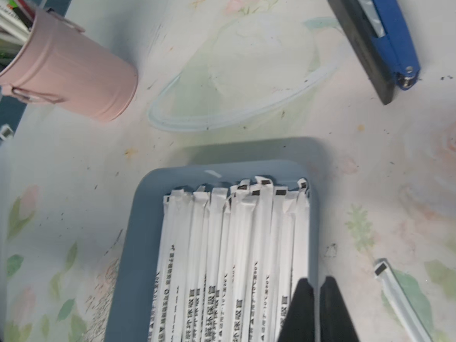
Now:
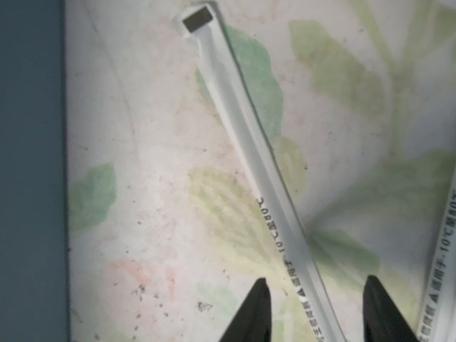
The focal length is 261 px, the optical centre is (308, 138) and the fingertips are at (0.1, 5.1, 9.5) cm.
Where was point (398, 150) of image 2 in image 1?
out of view
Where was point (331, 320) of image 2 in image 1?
out of view
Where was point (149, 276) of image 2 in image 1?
out of view
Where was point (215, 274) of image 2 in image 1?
out of view
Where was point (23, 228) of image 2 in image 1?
out of view
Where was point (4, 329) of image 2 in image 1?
out of view
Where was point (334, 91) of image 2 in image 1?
out of view
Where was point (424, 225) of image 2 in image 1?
out of view
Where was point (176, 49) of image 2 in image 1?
[370, 284]
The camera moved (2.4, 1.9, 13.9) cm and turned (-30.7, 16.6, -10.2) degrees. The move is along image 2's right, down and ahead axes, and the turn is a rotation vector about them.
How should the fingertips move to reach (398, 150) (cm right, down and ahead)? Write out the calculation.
Same point in image 1: out of view, so can't triangulate
Depth ≈ 10.5 cm
Right of the camera = (x - centre x) * depth / focal length = (398 - 308) * 10.5 / 261 = 3.6 cm
Down from the camera = (y - centre y) * depth / focal length = (150 - 138) * 10.5 / 261 = 0.5 cm
From the fingertips = (right, down, depth) - fingertips = (3.6, 0.5, 10.5) - (0.1, 5.1, 9.5) = (3.5, -4.6, 1.0) cm
Between the fingers? no
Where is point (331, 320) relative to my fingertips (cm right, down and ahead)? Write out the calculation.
Same point in image 1: out of view, so can't triangulate
Depth ≈ 12.0 cm
Right of the camera ≈ 1.0 cm
Down from the camera ≈ 7.8 cm
From the fingertips = (right, down, depth) - fingertips = (1.0, 7.8, 12.0) - (0.1, 5.1, 9.5) = (0.9, 2.7, 2.5) cm
Between the fingers? no
